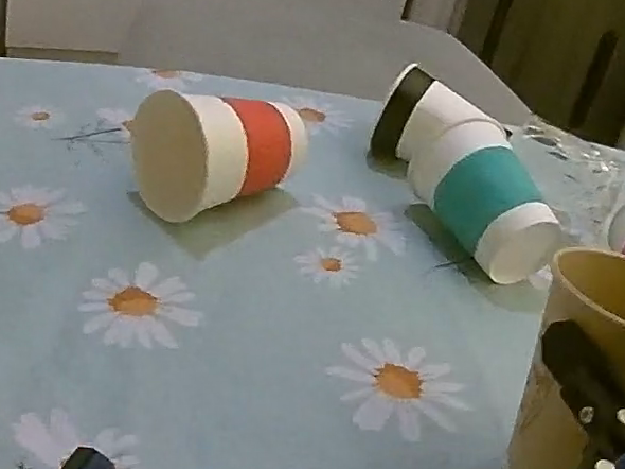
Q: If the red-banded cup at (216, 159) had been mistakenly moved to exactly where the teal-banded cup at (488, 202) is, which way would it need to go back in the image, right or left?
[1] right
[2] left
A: [2]
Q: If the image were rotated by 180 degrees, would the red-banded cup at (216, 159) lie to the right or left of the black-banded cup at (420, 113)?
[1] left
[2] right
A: [2]
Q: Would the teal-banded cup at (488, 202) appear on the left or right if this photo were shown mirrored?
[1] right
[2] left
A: [2]
